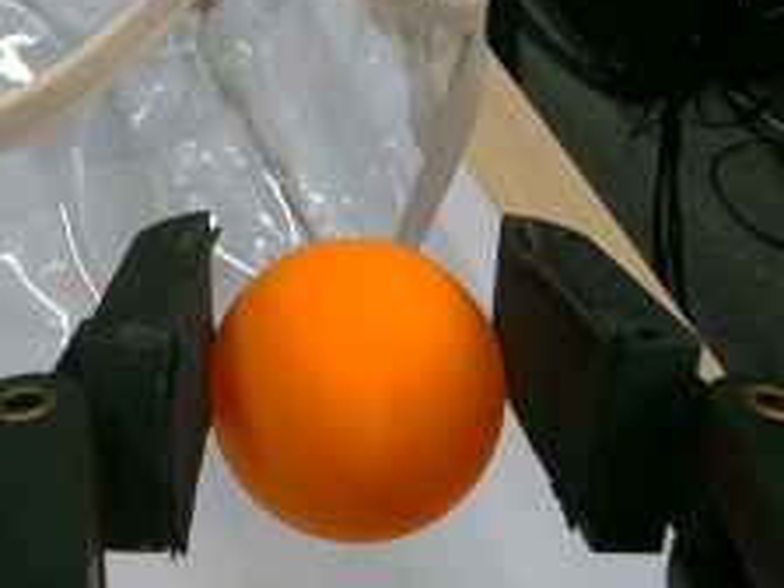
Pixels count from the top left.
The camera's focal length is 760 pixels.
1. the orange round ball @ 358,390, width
3.5 cm
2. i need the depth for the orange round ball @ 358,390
8.4 cm
